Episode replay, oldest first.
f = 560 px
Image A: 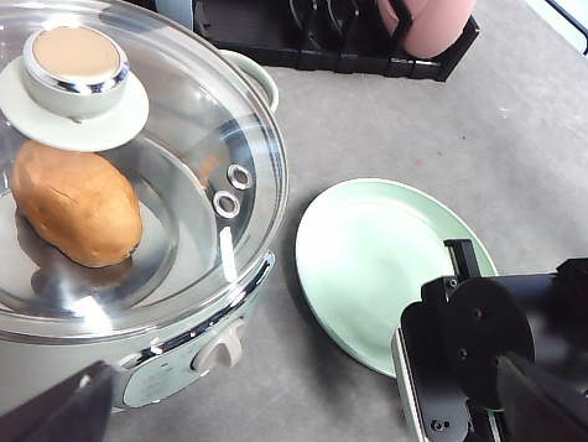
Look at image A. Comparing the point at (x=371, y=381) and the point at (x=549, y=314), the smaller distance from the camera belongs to the point at (x=549, y=314).
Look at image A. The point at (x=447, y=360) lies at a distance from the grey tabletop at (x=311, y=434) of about 0.142 m.
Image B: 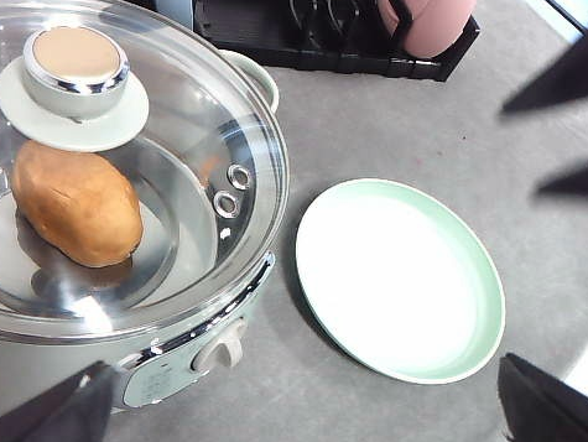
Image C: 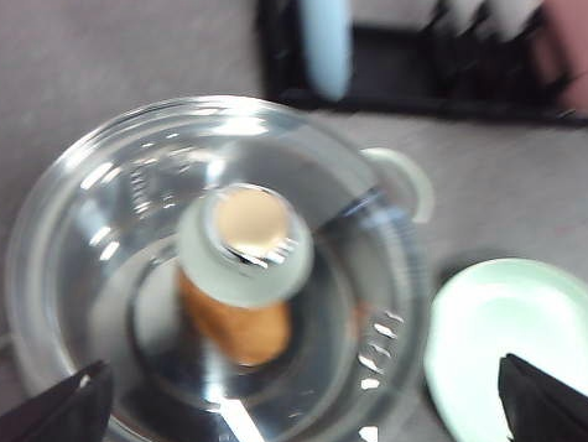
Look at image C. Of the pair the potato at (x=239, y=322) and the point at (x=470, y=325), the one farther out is the point at (x=470, y=325).
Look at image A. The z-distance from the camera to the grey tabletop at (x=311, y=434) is 0.406 m.
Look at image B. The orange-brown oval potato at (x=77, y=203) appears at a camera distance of 0.338 m.
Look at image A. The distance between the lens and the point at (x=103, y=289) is 0.384 m.
